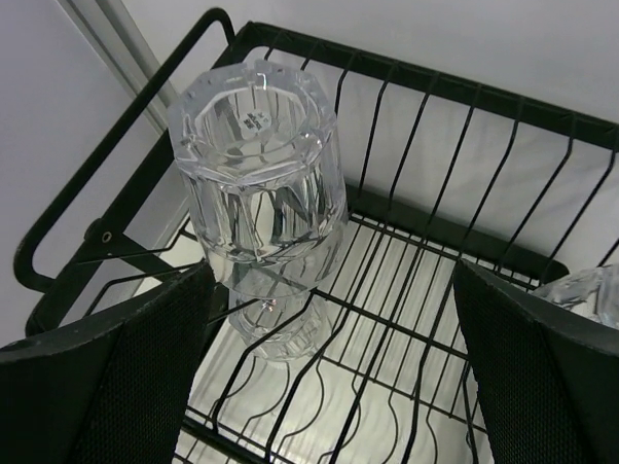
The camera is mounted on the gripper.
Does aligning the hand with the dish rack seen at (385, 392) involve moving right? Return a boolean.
True

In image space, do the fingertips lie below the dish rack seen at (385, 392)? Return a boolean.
False.

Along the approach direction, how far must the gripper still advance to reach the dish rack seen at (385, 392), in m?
0.031 metres.

